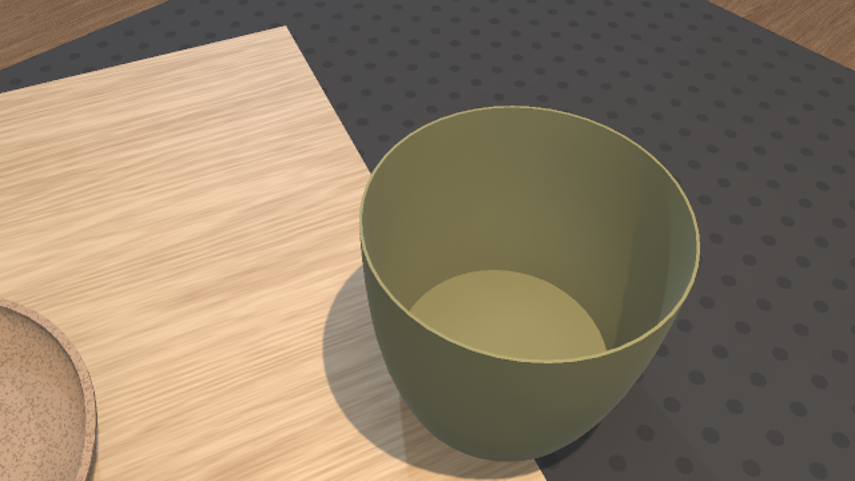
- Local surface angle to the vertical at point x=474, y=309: 90 deg
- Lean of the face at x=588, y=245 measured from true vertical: 7 deg
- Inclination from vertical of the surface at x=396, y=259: 7 deg
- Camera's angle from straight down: 40 deg
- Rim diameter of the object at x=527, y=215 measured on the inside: 12.0cm
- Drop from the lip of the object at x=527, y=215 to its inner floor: 9.9cm
